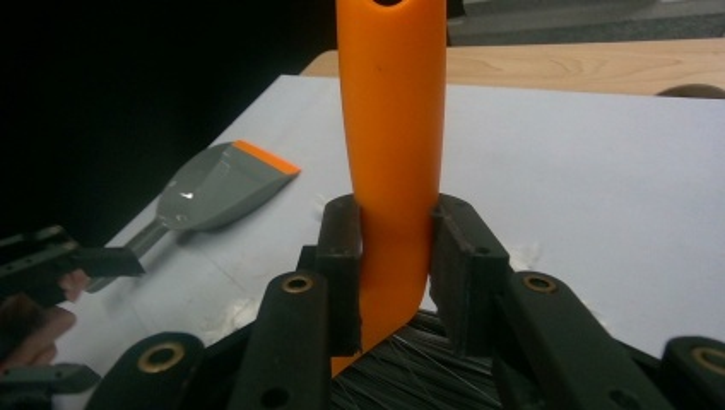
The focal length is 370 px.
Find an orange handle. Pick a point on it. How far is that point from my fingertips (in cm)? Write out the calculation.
Where the fingertips would meet: pixel (391, 226), depth ≈ 11.2 cm
Orange handle: pixel (390, 36), depth ≈ 7.7 cm
Ahead = object depth - fingertip depth = 7.7 - 11.2 = -3.5 cm
Right of the fingertips ≈ -0.3 cm
Down from the fingertips ≈ -4.1 cm
Distance = sqrt(ahead^2 + right^2 + down^2) = sqrt((-3.5)^2 + (-0.3)^2 + (-4.1)^2) = 5.4 cm
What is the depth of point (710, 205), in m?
0.21
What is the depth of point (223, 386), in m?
0.06
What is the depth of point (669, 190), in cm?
23.0
